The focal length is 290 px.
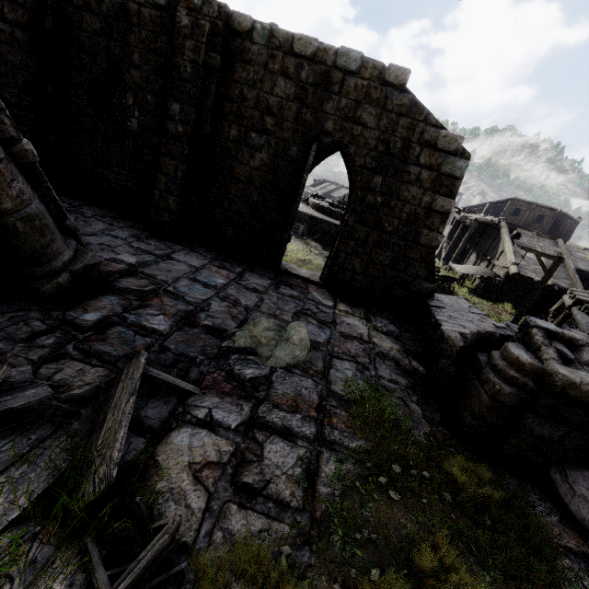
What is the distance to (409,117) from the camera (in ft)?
24.5

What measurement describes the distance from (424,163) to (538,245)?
2337 centimetres

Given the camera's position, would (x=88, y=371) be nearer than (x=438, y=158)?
Yes

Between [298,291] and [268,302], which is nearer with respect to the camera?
[268,302]

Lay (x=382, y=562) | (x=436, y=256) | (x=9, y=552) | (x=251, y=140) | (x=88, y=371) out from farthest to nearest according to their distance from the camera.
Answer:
(x=436, y=256) → (x=251, y=140) → (x=88, y=371) → (x=382, y=562) → (x=9, y=552)

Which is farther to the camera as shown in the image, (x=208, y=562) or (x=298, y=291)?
(x=298, y=291)

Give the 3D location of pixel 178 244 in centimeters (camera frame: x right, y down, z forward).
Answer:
(-348, -150, 881)

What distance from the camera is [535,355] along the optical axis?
184 inches

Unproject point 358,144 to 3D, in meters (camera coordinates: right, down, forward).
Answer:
(1.71, -4.03, 7.88)

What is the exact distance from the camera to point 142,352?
3.88 metres

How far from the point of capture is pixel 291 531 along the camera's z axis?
300 centimetres

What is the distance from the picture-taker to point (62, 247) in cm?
482

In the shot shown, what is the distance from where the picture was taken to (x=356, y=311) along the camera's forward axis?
8.54 m

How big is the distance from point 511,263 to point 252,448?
25.4m

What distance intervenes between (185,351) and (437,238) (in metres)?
7.26

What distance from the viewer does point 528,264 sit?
73.5 ft

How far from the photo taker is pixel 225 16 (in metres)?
7.24

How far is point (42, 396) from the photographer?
298 centimetres

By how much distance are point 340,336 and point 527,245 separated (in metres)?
25.5

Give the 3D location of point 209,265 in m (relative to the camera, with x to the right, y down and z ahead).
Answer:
(-2.36, -0.80, 8.17)

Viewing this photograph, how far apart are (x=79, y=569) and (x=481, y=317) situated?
25.6 ft

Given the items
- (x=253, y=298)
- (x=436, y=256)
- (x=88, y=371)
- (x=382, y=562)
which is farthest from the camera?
(x=436, y=256)

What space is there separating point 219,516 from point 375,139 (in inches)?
333
